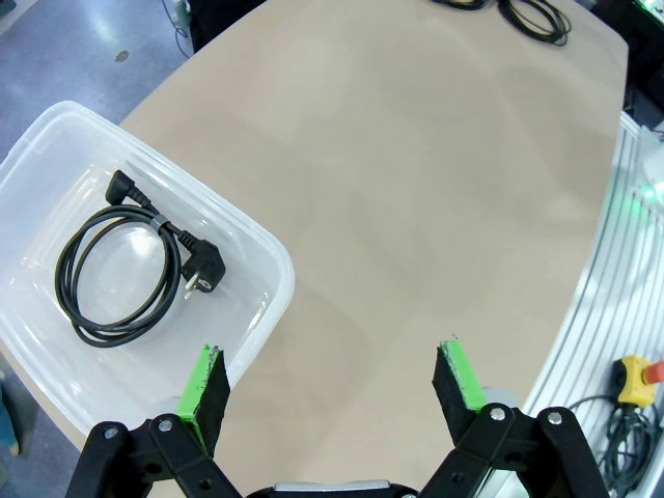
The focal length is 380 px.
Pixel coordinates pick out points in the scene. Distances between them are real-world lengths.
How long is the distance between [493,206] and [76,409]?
46.7 centimetres

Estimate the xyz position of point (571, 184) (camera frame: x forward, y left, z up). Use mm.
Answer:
(440, -331, 99)

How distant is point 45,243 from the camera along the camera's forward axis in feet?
1.169

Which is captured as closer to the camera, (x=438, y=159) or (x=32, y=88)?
(x=438, y=159)

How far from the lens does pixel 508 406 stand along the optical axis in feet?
0.298

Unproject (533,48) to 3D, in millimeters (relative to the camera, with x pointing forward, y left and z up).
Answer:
(517, -352, 361)

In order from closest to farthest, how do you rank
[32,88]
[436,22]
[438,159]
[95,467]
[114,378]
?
[95,467], [114,378], [438,159], [436,22], [32,88]

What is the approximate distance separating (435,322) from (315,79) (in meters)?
0.335

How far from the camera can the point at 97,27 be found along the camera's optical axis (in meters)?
1.600

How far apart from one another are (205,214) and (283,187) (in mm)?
132

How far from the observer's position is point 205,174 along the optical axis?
1.335 feet

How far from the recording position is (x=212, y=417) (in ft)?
0.352

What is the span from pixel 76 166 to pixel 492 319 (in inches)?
19.98

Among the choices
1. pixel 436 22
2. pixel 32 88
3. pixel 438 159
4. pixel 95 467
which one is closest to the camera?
pixel 95 467

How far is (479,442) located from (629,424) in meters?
0.655

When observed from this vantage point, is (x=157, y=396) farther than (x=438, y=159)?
No

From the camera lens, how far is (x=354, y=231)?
1.305 ft

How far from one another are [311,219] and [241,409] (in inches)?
8.21

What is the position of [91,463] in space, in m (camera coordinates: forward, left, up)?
(0.069, 0.059, -0.051)

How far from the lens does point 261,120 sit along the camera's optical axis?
0.431 meters

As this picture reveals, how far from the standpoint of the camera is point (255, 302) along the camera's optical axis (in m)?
0.368

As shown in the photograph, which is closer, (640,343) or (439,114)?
(439,114)

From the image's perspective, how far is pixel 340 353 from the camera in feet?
1.185
